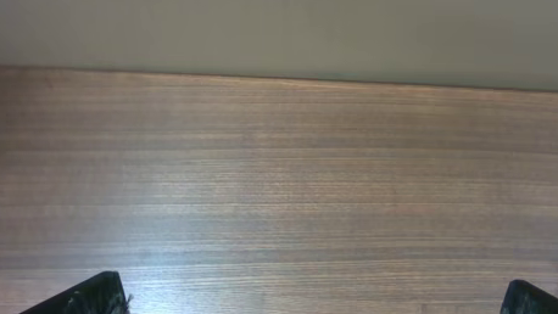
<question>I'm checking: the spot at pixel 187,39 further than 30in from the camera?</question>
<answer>No</answer>
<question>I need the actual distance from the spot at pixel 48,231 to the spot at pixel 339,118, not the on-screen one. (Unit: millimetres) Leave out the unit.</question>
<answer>366</answer>
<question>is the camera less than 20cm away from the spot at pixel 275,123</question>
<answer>No</answer>
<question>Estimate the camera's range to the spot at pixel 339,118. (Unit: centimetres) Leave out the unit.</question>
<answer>50.9</answer>
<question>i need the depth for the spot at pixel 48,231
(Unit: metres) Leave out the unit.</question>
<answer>0.472</answer>
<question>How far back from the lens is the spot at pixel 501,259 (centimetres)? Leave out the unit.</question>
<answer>41.2</answer>
